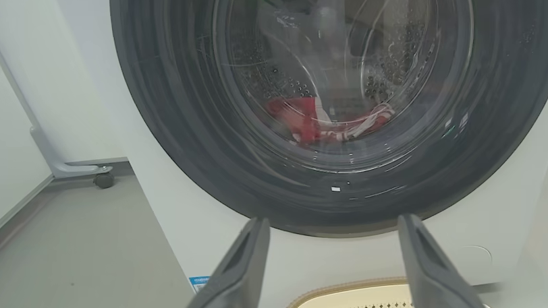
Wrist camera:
closer one (the spot at pixel [310, 274], the spot at pixel [433, 186]) ... The spot at pixel [433, 186].
more distant: the spot at pixel [299, 235] or the spot at pixel [185, 26] ... The spot at pixel [299, 235].
sensor-to-spot at pixel [47, 133] distance ... 108.0 centimeters.
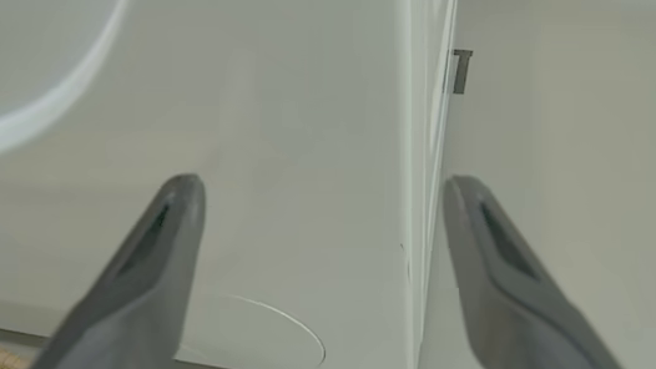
closer one (the spot at pixel [226, 227], the spot at pixel [543, 198]) ... The spot at pixel [226, 227].
more distant: the spot at pixel [515, 281] or the spot at pixel [307, 146] ... The spot at pixel [307, 146].
sensor-to-spot at pixel [647, 191] distance ... 53.7 centimeters.
